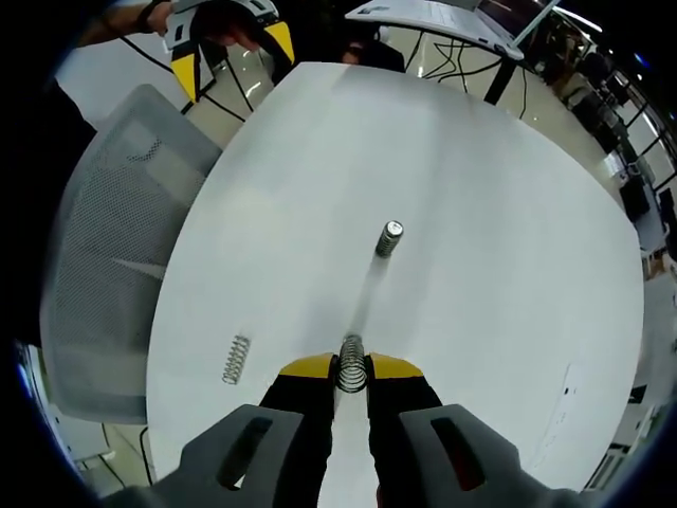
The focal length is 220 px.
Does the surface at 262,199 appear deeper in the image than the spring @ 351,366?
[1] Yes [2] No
[1]
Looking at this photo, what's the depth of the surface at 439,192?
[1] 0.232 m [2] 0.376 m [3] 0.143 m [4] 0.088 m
[1]
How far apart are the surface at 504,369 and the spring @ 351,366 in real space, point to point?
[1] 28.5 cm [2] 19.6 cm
[2]
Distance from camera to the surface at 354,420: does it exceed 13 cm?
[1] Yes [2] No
[1]
